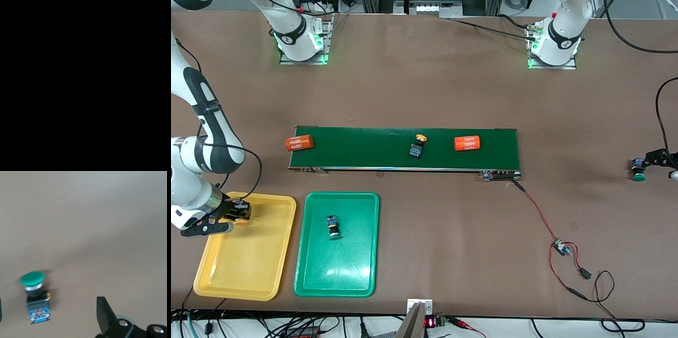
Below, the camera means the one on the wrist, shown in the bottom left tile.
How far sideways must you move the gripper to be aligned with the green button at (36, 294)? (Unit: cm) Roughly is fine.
Left: 3 cm.
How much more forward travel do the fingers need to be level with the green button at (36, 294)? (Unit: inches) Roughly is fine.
4 in.
